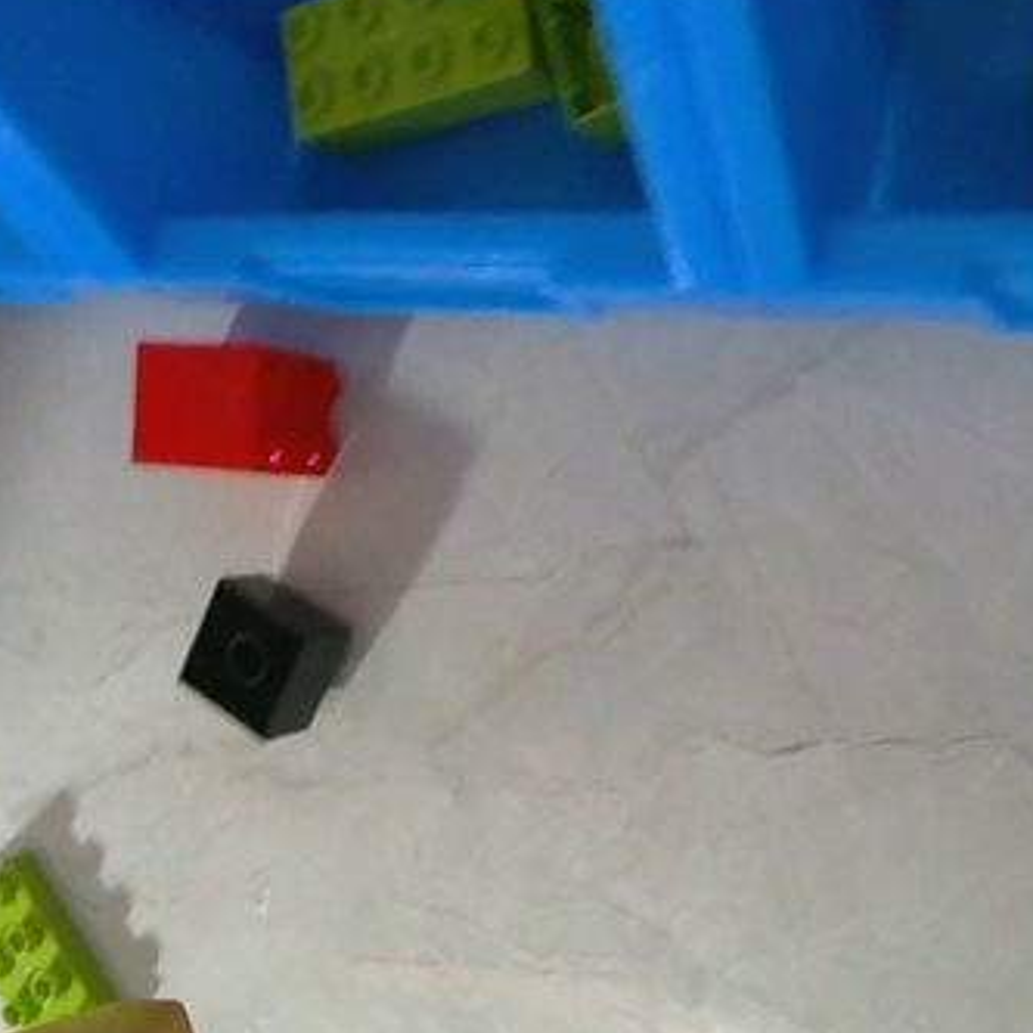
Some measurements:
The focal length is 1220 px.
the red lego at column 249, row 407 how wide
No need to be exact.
3 centimeters.
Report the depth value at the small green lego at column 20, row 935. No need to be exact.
36 centimeters.
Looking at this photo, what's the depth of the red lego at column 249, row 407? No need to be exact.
29 centimeters.
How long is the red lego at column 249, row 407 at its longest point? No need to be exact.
5 centimeters.
